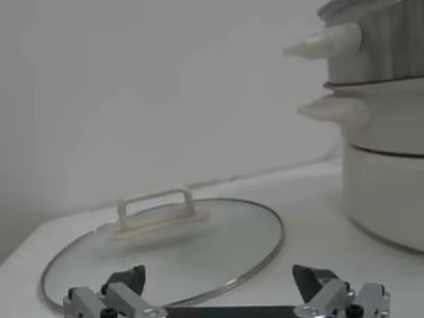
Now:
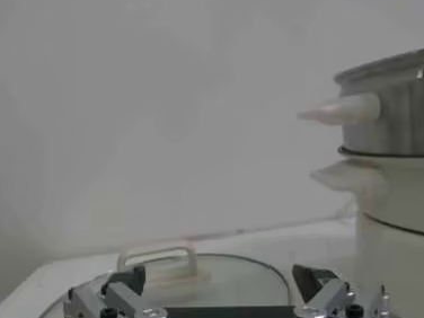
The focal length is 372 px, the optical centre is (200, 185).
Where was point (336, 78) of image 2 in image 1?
[319, 12]
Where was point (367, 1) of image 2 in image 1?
out of view
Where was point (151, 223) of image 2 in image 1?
[147, 175]
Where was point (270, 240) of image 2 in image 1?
[263, 184]
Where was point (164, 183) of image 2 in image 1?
[156, 135]
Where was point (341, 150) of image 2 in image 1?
[326, 85]
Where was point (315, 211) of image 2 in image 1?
[306, 154]
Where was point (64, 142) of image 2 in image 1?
[55, 100]
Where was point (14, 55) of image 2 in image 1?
out of view
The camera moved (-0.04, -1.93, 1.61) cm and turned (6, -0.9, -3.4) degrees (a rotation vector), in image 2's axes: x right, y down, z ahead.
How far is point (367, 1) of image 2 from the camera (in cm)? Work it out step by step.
Same point in image 1: out of view, so can't triangulate
Depth by eye ≈ 59.1 cm
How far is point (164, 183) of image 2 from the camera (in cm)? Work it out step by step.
Same point in image 1: (156, 135)
Lens distortion: small
Without the rotation = (156, 135) rotated by (-6, 0.9, 3.4) degrees = (164, 172)
Disparity in y = 172 - 183 = -11 px
Pixels from centre = 172 - 185 = -13 px
Depth = (focal length × move down - pixels from centre × move ahead) / disparity = (372 × (-1.93) - (-13) × 1.61) / (-11) = (-717.96 - (-20.93)) / (-11) = -697.03 / (-11) = 63.4 cm
